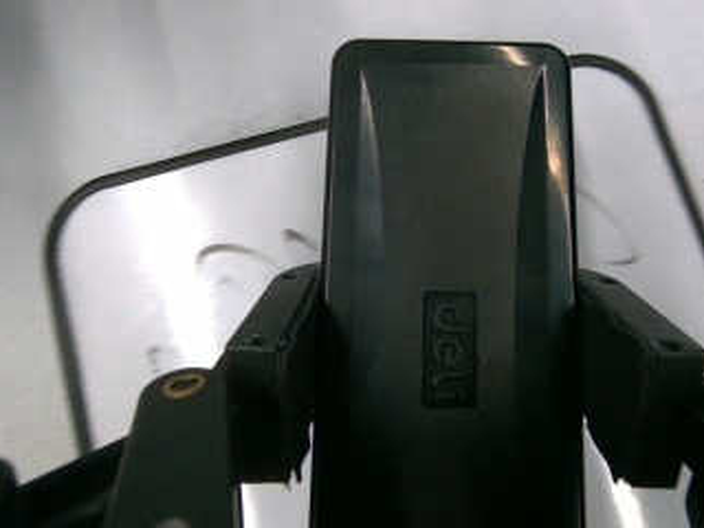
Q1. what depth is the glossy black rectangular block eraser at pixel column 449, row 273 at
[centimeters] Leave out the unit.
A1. 7.9

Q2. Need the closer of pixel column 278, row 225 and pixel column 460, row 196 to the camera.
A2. pixel column 460, row 196

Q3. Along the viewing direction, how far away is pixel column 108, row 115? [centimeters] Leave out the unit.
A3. 13.4

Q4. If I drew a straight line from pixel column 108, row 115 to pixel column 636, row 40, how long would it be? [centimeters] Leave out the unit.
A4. 14.8

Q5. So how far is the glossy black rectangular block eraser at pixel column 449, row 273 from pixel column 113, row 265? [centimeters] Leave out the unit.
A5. 8.8

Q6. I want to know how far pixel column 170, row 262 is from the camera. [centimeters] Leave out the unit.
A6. 12.3

